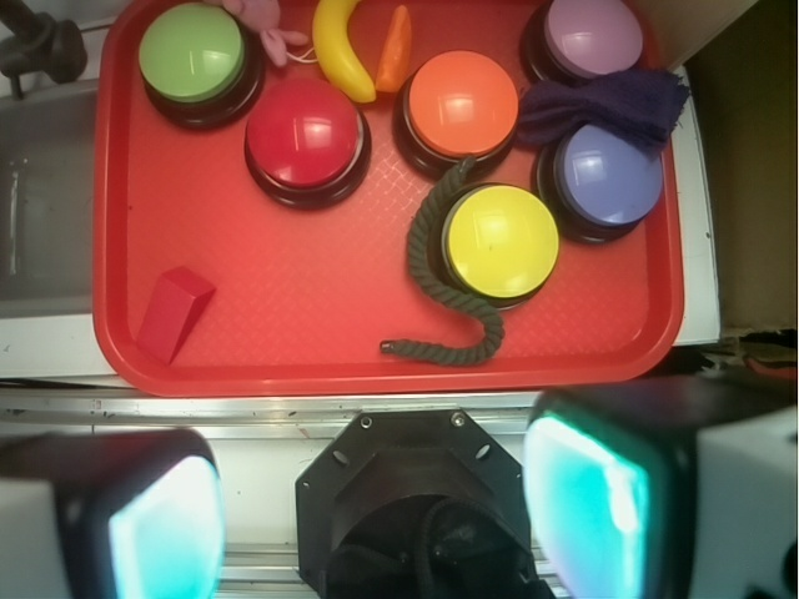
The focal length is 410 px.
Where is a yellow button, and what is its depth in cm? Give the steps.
Pixel: (501, 236)
Opposite edges: (451, 220), (554, 263)
Size in pixels = √((554 − 451)² + (263 − 220)²) = 112 px
Physical size ≈ 7.1 cm
Depth = focal length × physical size / size in pixels = 410 × 7.1 / 112 = 26.0 cm
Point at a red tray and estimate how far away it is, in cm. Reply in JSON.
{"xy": [315, 286], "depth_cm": 28.9}
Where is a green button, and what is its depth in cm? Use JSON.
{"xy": [192, 46], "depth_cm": 25.8}
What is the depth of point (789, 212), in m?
0.253
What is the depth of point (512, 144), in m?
0.276
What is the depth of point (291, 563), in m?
0.280
